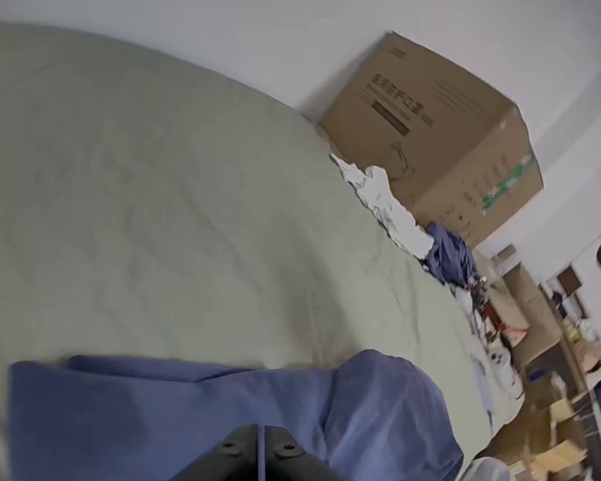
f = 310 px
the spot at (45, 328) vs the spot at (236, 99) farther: The spot at (236, 99).
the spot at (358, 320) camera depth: 404 mm.
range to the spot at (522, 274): 1507 mm.
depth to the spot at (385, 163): 936 mm.
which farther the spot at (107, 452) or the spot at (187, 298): The spot at (187, 298).
